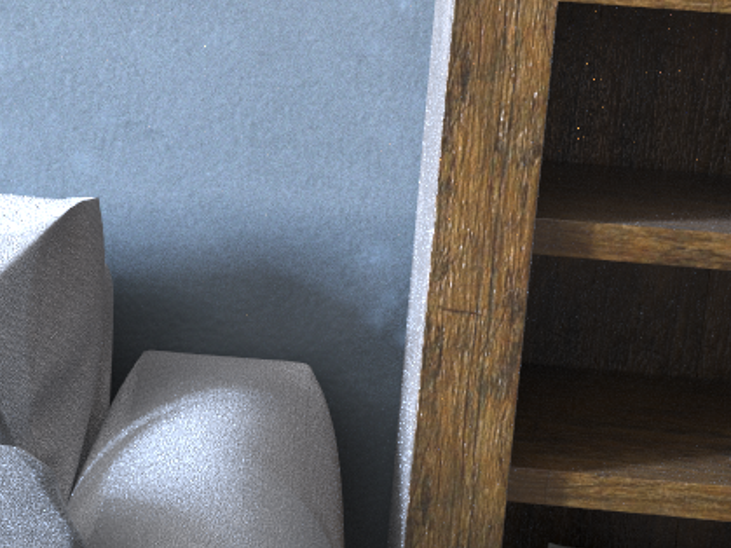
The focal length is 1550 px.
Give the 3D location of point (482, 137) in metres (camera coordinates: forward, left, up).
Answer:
(1.32, -0.10, 0.12)

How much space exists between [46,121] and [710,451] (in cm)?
81

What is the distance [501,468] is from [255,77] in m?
0.58

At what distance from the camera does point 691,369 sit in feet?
5.79

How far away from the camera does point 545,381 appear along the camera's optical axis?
170 cm

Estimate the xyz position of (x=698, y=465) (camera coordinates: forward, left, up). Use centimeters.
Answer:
(148, -31, -18)

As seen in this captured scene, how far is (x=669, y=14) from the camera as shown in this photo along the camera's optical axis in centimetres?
168

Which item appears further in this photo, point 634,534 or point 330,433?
point 634,534

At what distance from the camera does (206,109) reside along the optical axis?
175 cm

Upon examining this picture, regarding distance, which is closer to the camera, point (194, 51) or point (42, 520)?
point (42, 520)

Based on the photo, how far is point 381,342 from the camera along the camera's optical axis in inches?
71.2

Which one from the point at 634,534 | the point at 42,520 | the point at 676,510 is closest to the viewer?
the point at 42,520

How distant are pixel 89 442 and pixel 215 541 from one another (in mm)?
525

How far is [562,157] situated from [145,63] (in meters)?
0.48

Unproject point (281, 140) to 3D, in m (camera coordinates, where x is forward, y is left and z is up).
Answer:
(1.75, 0.10, 0.15)

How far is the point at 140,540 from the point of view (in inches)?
49.2

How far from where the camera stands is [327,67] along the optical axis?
1.73 meters

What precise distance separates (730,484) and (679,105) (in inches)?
17.9

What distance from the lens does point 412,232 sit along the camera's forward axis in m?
1.78

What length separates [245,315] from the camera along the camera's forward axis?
1.80 metres

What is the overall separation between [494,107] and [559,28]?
1.29ft

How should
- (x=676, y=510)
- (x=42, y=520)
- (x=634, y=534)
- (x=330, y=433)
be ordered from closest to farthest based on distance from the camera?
(x=42, y=520)
(x=676, y=510)
(x=330, y=433)
(x=634, y=534)
